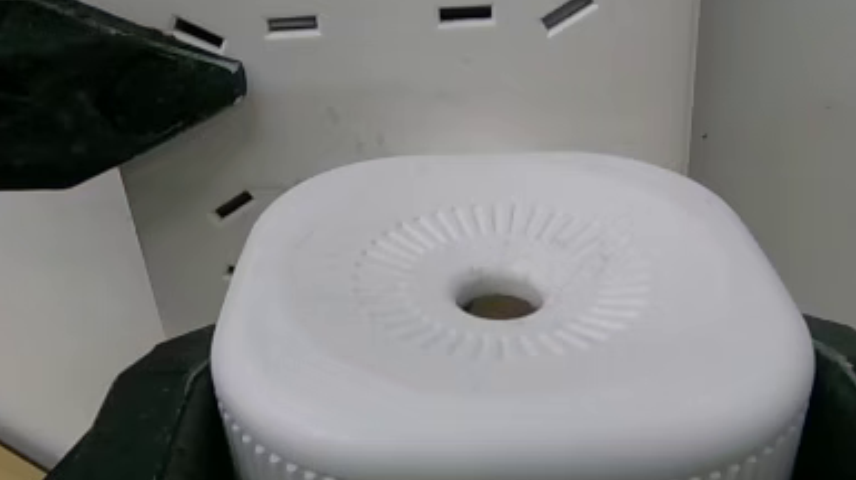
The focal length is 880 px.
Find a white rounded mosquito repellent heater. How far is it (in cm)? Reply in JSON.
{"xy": [512, 376], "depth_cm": 7.2}
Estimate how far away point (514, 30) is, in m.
0.12
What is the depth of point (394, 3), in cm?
12.8
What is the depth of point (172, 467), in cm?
6.9
